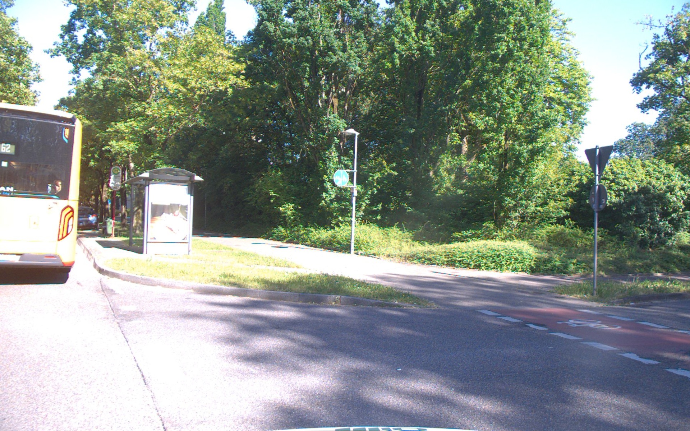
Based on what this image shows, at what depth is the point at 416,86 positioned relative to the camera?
1011 inches

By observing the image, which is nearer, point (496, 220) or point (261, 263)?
point (261, 263)

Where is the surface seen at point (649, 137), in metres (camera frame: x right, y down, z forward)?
(25.17, -5.97, 48.90)

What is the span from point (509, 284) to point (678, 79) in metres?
16.1

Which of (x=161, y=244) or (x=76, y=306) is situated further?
(x=161, y=244)

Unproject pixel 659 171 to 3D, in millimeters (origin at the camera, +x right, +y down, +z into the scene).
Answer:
(11397, -1434, 21433)

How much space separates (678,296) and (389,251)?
9.93 meters

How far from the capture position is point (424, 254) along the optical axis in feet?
63.4

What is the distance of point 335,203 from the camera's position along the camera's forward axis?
1049 inches

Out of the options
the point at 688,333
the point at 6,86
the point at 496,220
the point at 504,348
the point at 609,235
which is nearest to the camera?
the point at 504,348

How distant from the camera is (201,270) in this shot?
1321 cm

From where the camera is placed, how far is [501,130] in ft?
69.1

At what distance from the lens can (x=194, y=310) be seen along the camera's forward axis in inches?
358

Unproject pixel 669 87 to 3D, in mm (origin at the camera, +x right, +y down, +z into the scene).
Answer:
(13541, -5046, 24651)

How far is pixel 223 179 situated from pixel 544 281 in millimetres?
27376

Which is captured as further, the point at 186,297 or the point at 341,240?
the point at 341,240

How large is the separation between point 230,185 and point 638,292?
27297 millimetres

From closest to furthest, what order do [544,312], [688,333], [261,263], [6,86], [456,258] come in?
[688,333] < [544,312] < [261,263] < [456,258] < [6,86]

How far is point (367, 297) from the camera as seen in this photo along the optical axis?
422 inches

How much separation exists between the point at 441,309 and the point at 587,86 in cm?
2485

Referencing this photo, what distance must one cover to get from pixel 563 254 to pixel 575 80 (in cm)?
1534

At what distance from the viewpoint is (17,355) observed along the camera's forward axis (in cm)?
599

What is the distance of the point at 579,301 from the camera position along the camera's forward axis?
12135 millimetres
